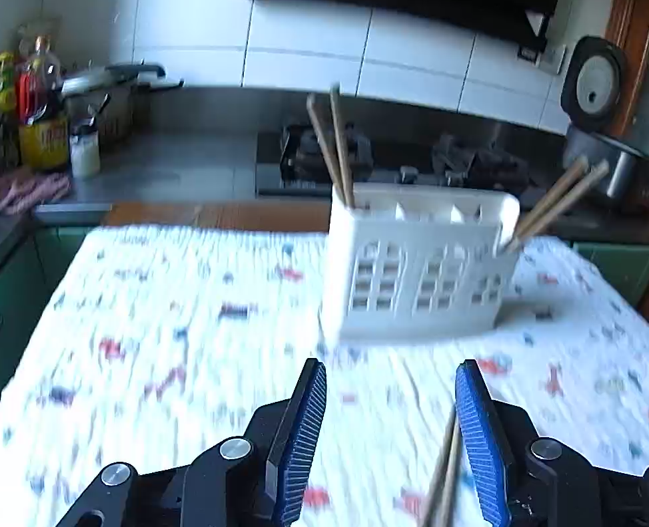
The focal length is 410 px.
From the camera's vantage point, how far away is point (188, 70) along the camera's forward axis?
1012mm

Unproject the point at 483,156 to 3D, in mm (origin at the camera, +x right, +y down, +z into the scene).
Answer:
(410, -286, 995)

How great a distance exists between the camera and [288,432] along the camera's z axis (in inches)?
3.35

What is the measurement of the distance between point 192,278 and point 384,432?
285mm

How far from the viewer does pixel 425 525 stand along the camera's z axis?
0.235 metres

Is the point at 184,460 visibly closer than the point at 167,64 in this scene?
Yes

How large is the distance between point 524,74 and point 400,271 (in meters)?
1.147

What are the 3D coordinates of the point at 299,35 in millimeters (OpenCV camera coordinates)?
(-89, -623, 1008)

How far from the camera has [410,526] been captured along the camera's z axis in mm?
238

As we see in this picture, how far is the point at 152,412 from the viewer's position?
303 millimetres

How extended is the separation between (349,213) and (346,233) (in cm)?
1.9

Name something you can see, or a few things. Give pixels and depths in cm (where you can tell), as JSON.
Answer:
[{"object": "white slotted utensil caddy", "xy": [419, 262], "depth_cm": 35.5}, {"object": "rice cooker", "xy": [594, 128]}, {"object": "patterned cloth", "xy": [174, 343], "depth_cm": 37.7}, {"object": "gas hob", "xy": [387, 164], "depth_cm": 97.7}]

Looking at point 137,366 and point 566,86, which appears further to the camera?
point 566,86

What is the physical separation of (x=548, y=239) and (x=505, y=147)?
2.250ft

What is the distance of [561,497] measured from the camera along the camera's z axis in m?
0.055

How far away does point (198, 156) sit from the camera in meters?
0.885

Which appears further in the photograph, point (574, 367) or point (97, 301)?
point (97, 301)

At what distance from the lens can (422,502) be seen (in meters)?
0.255
